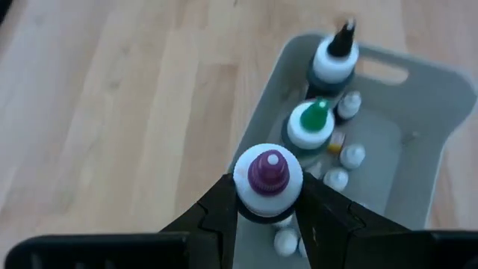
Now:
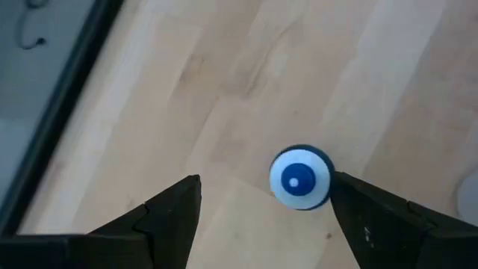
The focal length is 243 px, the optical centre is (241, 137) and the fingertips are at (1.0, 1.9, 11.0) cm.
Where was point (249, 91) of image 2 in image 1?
[65, 206]
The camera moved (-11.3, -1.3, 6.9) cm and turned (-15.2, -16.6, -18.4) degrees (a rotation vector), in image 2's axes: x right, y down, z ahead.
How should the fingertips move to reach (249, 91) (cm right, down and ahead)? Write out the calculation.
In image 1: (65, 206)
Lens distortion: small
Corrected for the turn = (65, 206) rotated by (15.2, 16.6, 18.4) degrees = (155, 96)
Disparity in x = 155 − 249 = -94 px
Pixels from centre = 155 − 241 = -86 px
Depth = (focal length × move right − pixels from centre × move ahead) / disparity = (243 × (-11.3) − (-86) × 6.9) / (-94) = (-2745.9 − (-593.4)) / (-94) = -2152.5 / (-94) = 22.9 cm
Right of the camera = (x − centre x) × depth / focal length = (249 − 241) × 22.9 / 243 = 0.8 cm
Down from the camera = (y − centre y) × depth / focal length = (91 − 137) × 22.9 / 243 = -4.3 cm
From the fingertips = (right, down, depth) − fingertips = (0.8, -4.3, 22.9) − (1.0, 1.9, 11.0) = (-0.2, -6.2, 11.9) cm
Would closing now pinch that exact spot? no
